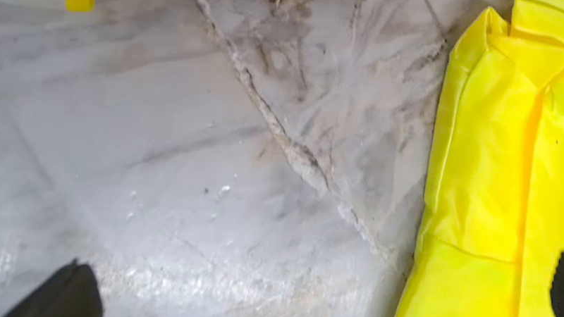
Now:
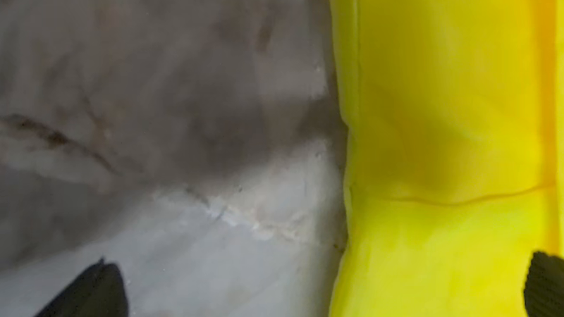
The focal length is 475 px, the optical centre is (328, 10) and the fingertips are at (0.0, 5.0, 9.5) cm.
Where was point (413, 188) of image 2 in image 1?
[454, 239]
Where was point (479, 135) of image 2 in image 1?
[490, 221]
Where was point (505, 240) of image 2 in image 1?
[492, 287]
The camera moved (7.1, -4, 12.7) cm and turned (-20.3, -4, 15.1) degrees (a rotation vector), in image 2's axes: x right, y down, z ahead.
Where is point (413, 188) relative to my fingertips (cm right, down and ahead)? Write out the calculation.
Same point in image 1: (454, 239)
Lens distortion: small, but non-square pixels can throw off triangulation
Estimated depth ≈ 10.5 cm
Right of the camera ≈ 1.9 cm
Down from the camera ≈ 3.7 cm
From the fingertips = (right, down, depth) - fingertips = (1.9, 3.7, 10.5) - (0.0, 5.0, 9.5) = (1.9, -1.3, 1.0) cm
Is that point where the fingertips would close? maybe
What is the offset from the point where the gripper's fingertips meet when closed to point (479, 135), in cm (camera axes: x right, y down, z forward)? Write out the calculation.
Same point in image 1: (490, 221)
Lens distortion: small, but non-square pixels can throw off triangulation
Estimated depth ≈ 10.0 cm
Right of the camera = (x - centre x) * depth / focal length = (479 - 328) * 10.0 / 475 = 3.2 cm
Down from the camera = (y - centre y) * depth / focal length = (135 - 10) * 10.0 / 475 = 2.6 cm
From the fingertips = (right, down, depth) - fingertips = (3.2, 2.6, 10.0) - (0.0, 5.0, 9.5) = (3.2, -2.4, 0.5) cm
Is that point where the fingertips would close? no
